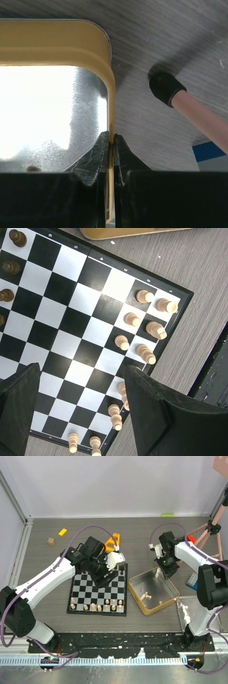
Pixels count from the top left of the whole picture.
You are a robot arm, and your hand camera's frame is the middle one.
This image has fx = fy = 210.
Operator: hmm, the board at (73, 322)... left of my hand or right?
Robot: left
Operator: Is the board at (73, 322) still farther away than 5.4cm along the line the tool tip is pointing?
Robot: Yes.
